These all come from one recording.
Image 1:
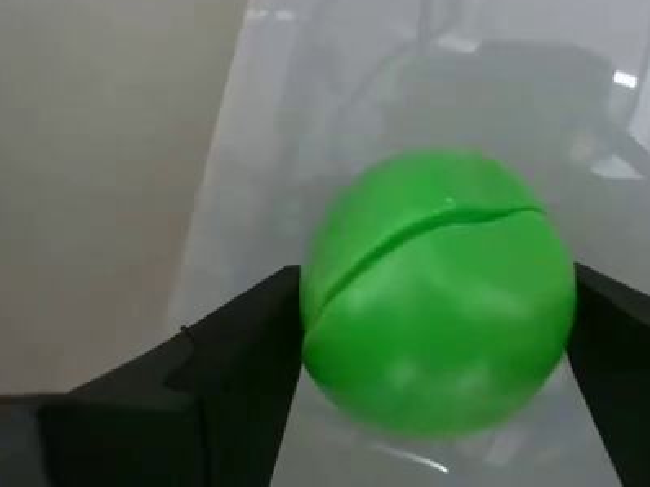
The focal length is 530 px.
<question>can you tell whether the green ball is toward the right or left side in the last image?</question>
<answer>Right.</answer>
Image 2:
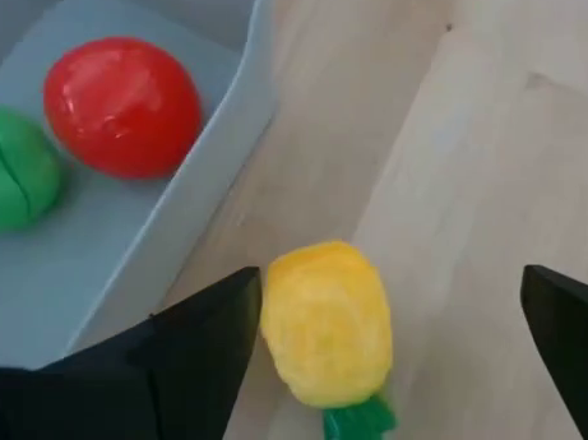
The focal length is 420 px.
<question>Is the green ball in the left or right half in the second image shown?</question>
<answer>Left.</answer>
